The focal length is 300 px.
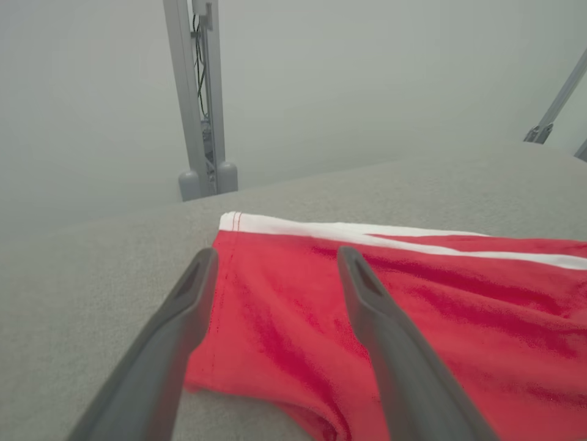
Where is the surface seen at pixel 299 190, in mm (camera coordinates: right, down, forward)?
(7, -34, 350)

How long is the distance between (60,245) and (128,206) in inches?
12.82

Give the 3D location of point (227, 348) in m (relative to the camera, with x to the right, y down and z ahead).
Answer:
(-0.039, 0.076, 0.173)

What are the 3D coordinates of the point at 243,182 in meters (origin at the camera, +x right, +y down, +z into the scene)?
(-0.109, -0.082, 0.656)

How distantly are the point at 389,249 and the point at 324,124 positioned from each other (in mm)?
468

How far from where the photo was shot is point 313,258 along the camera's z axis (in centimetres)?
23.7

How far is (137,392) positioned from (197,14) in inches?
20.22

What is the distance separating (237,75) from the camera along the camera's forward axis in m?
0.508

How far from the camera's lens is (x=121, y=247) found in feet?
0.839

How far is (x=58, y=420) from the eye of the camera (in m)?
0.149

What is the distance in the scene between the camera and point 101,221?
0.934ft

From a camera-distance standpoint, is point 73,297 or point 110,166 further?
point 110,166

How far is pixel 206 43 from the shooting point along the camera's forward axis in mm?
462

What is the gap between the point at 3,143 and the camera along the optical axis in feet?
1.347

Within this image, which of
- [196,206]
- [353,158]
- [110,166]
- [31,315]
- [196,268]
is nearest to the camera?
[196,268]

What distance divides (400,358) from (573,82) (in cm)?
116.1

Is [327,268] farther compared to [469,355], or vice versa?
[327,268]

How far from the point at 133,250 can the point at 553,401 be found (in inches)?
12.26

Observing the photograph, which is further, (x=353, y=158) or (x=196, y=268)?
(x=353, y=158)

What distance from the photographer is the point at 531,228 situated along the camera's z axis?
1.085 feet

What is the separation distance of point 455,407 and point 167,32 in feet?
1.708

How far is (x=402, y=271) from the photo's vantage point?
218 millimetres

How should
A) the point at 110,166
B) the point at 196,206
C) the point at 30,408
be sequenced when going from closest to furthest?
the point at 30,408
the point at 196,206
the point at 110,166
